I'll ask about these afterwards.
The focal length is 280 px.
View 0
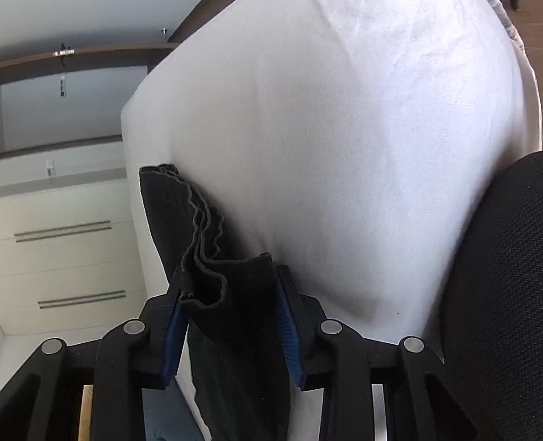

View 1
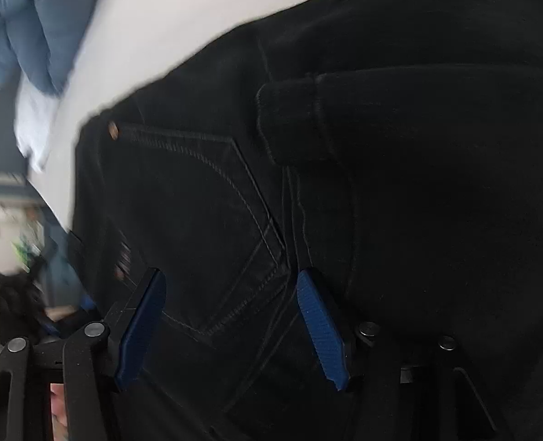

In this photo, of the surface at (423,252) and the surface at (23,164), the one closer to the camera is the surface at (423,252).
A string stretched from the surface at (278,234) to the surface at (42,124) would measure 3.2ft.
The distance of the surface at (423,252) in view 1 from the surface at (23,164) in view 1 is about 4.7ft.
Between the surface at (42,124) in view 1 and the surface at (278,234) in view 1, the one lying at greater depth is the surface at (42,124) in view 1.
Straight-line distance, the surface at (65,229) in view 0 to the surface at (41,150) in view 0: 3.7ft.
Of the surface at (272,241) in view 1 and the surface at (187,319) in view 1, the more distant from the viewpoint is the surface at (187,319) in view 1.
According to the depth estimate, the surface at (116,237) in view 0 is 9.1ft from the camera.
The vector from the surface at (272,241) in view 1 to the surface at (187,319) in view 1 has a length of 0.3ft.
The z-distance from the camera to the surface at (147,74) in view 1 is 0.9ft.
